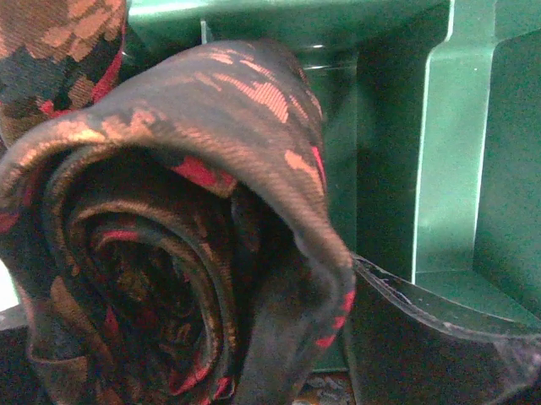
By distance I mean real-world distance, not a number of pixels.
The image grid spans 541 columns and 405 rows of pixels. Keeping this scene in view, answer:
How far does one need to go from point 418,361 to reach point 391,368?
0.01 meters

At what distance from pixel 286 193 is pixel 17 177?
0.04 metres

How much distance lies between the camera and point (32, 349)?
63mm

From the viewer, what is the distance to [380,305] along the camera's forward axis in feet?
0.31

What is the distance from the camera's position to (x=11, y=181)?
0.179 feet

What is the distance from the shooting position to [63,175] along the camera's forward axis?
0.06 meters

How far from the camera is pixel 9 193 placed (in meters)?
0.06

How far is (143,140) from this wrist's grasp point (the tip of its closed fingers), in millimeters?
98

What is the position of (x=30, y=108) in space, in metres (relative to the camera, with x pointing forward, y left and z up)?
(0.075, 0.052, 0.021)

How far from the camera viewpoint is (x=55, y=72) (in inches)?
2.99

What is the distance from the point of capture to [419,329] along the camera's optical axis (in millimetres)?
75

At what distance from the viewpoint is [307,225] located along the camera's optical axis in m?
0.06

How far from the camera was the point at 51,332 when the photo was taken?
6.9 cm

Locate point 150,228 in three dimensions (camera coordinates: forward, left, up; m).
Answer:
(0.071, 0.024, -0.005)

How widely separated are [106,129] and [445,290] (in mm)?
235

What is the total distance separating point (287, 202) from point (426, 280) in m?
0.21

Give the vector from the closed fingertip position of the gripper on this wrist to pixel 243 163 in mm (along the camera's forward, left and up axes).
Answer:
(-91, -9, 26)

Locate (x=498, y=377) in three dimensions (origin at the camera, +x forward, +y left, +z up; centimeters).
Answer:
(5.6, -3.3, -2.6)
